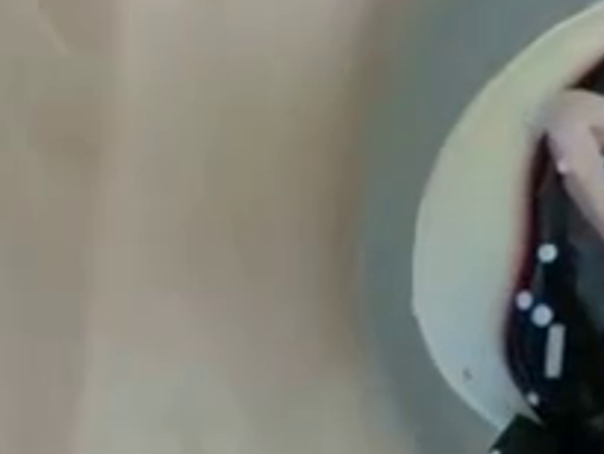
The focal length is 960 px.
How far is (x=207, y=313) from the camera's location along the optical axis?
0.208 m

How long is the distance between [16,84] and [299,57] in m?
0.053

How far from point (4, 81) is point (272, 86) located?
0.162 ft

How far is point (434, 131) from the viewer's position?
0.645 feet

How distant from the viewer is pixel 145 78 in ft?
0.650

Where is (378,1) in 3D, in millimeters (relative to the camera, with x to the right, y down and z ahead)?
(16, -46, 200)

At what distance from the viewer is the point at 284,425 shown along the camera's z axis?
0.704ft

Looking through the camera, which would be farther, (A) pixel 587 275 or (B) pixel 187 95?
(B) pixel 187 95

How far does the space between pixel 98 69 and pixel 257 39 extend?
3.1 centimetres

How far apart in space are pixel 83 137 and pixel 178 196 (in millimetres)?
21

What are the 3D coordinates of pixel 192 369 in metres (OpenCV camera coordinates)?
(-0.022, 0.030, 0.210)

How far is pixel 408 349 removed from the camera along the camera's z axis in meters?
0.210

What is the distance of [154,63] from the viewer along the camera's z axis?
0.197 m

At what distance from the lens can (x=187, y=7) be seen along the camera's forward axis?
196 millimetres

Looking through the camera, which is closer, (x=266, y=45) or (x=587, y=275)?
(x=587, y=275)

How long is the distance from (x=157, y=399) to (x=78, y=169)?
0.050m

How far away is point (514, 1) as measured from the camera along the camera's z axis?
0.196m

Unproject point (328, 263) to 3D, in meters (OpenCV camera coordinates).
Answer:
(0.006, 0.008, 0.208)

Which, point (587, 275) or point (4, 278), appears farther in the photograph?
point (4, 278)

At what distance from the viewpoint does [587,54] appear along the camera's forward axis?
0.336 feet
